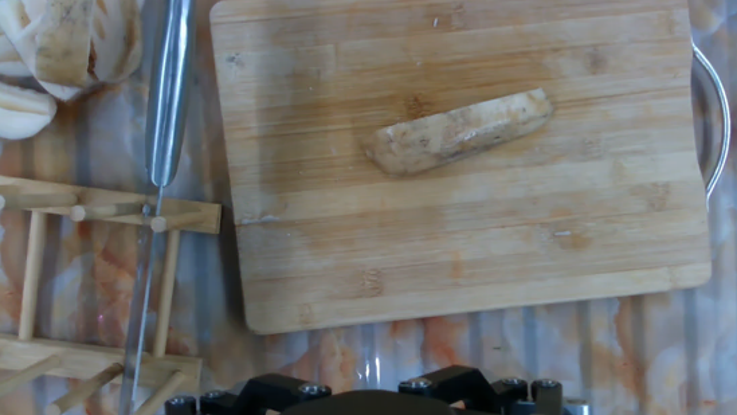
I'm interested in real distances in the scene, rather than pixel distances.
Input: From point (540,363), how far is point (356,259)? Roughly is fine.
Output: 159 mm.
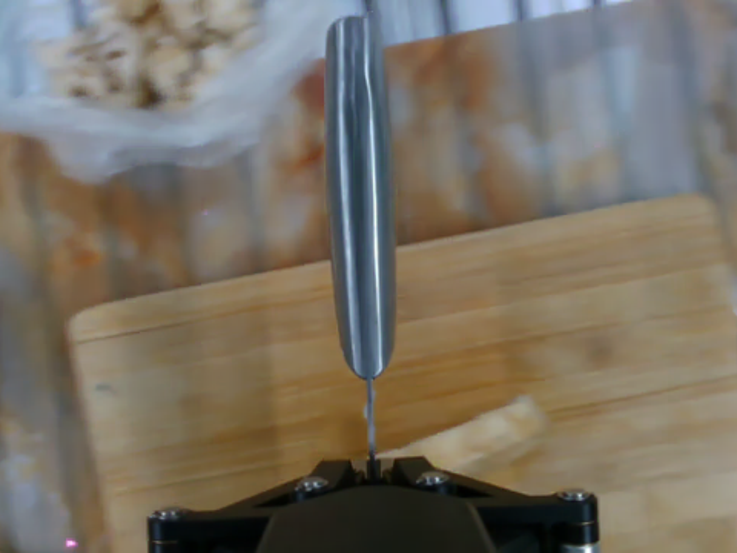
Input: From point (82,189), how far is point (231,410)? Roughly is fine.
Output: 150 mm.
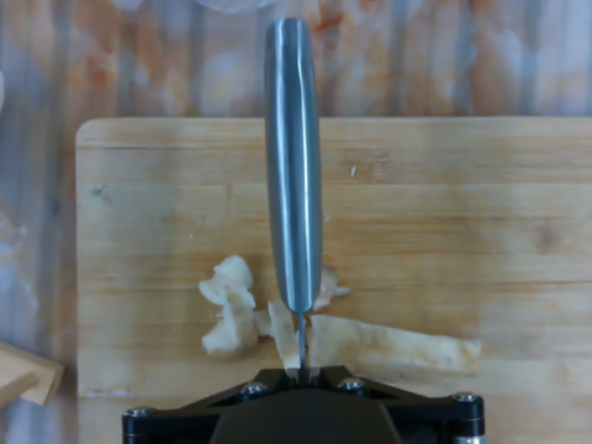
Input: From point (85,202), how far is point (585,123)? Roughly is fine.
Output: 289 mm.
